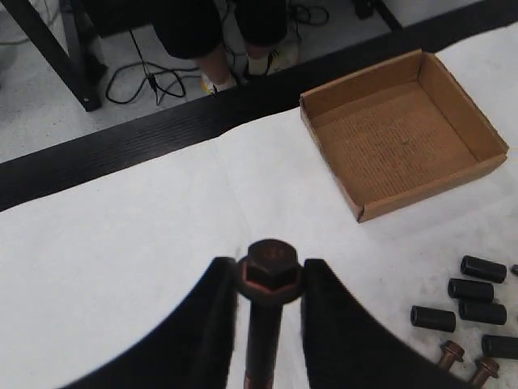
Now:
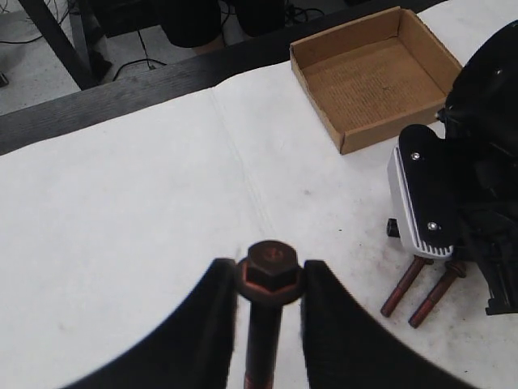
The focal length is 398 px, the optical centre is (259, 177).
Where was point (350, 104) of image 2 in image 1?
[366, 161]
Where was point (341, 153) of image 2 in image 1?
[359, 221]
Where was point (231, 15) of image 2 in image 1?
[230, 14]
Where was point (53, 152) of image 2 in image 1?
[42, 215]
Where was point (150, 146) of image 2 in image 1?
[147, 209]
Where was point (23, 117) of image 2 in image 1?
[9, 172]
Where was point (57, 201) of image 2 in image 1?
[46, 275]
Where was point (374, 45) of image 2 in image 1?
[391, 90]
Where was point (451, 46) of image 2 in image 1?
[476, 93]
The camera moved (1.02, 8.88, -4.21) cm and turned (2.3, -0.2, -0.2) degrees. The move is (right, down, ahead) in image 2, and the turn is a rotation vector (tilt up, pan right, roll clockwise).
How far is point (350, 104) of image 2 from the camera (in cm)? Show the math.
In image 1: (366, 161)
Lens distortion: small
Without the rotation = (366, 161) rotated by (-2.3, 0.2, 0.2) degrees = (367, 177)
Shift in y = 177 - 104 = 73 px
Pixels from centre = 177 - 177 = 0 px
Depth = (focal length * move down - pixels from centre * move ahead) / shift = (398 * 8.88 - 0 * (-4.21)) / 73 = (3534.24 - 0) / 73 = 3534.24 / 73 = 48.4 cm
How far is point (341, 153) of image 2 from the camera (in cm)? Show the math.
In image 1: (359, 221)
Lens distortion: small
Without the rotation = (359, 221) rotated by (-2.3, 0.2, 0.2) degrees = (361, 238)
Shift in y = 238 - 153 = 85 px
Pixels from centre = 238 - 177 = 61 px
Depth = (focal length * move down - pixels from centre * move ahead) / shift = (398 * 8.88 - 61 * (-4.21)) / 85 = (3534.24 - (-256.81)) / 85 = 3791.05 / 85 = 44.6 cm
